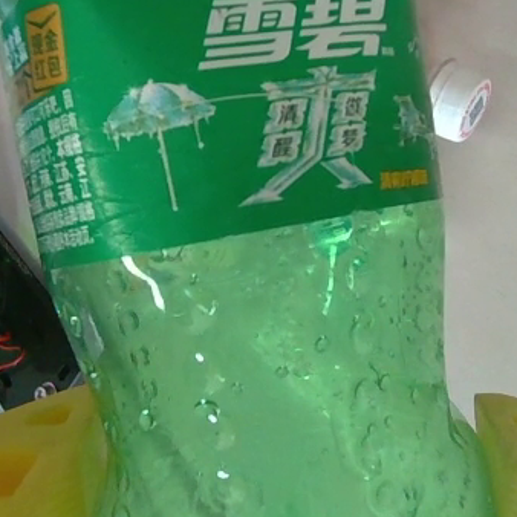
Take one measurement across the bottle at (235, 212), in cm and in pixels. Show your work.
True size ≈ 4.7 cm
Edge pixels: (39, 243), (436, 181)
Size in the image = √((436 - 39)² + (243 - 181)²) = 402 px
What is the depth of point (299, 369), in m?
0.063
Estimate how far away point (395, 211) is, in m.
0.069
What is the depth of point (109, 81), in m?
0.061
